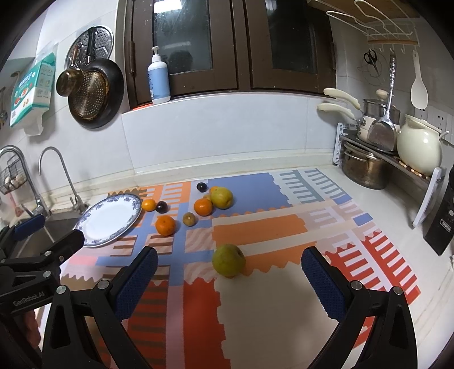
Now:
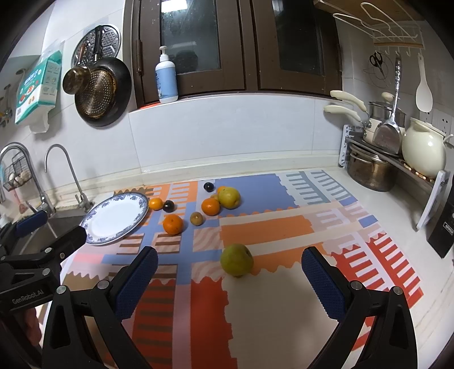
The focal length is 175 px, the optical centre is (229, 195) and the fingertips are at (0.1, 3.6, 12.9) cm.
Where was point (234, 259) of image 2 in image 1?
[225, 260]
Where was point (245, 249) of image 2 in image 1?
[237, 250]
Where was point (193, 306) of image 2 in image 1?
[186, 307]
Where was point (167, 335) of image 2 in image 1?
[160, 336]
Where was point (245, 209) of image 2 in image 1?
[237, 208]
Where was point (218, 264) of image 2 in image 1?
[210, 265]
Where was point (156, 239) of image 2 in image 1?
[149, 240]
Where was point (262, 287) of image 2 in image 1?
[255, 287]
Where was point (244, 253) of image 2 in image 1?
[236, 253]
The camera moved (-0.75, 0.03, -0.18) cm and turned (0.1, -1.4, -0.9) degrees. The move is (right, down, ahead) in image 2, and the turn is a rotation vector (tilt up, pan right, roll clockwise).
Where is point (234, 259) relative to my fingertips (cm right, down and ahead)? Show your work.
Match in image 1: (225, 260)
Lens distortion: small
Corrected for the turn = (225, 260) rotated by (-0.1, 1.4, 0.9) degrees = (228, 260)
Parallax in x = 228 - 234 = -6 px, too small to triangulate
Depth ~ 23.3 cm
Right of the camera ~ 0.7 cm
Down from the camera ~ 9.0 cm
Offset = (right, down, depth) - fingertips = (0.7, 9.0, 23.3) - (0.1, 3.6, 12.9) = (0.6, 5.4, 10.4) cm
Between the fingers? no
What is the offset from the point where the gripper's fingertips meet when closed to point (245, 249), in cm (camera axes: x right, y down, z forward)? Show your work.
Match in image 1: (237, 250)
Lens distortion: small
Corrected for the turn = (237, 250) rotated by (-0.1, 1.4, 0.9) degrees = (240, 251)
Parallax in x = 240 - 245 = -5 px, too small to triangulate
Depth ~ 24.4 cm
Right of the camera ~ 2.3 cm
Down from the camera ~ 7.9 cm
Offset = (right, down, depth) - fingertips = (2.3, 7.9, 24.4) - (0.1, 3.6, 12.9) = (2.2, 4.3, 11.5) cm
Between the fingers? no
